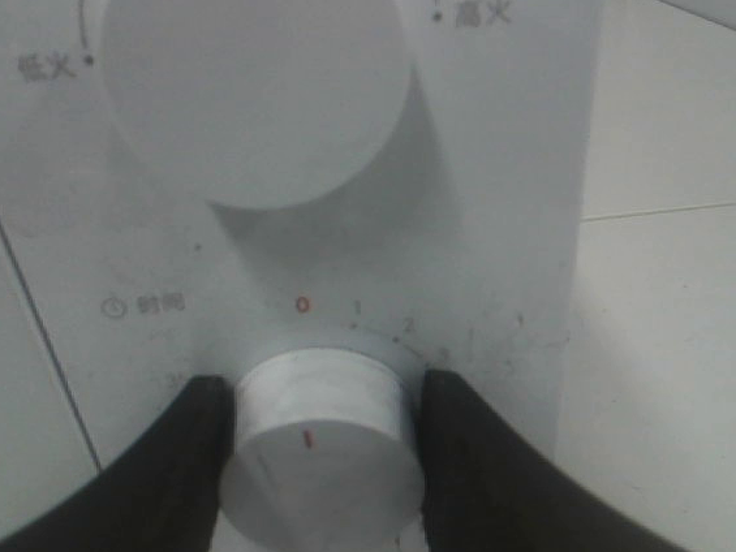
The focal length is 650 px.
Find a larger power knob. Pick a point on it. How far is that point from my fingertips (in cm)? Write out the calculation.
Where the fingertips would meet: at (320, 421), depth ≈ 12.0 cm
Larger power knob: at (253, 83), depth ≈ 7.7 cm
Forward = object depth - fingertip depth = 7.7 - 12.0 = -4.3 cm
Right of the fingertips ≈ -0.8 cm
Down from the fingertips ≈ -5.1 cm
Total distance = sqrt(forward^2 + right^2 + down^2) = sqrt((-4.3)^2 + (-0.8)^2 + (-5.1)^2) = 6.7 cm
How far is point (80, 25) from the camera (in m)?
0.09
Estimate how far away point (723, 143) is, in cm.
46.8
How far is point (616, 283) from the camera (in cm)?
34.5
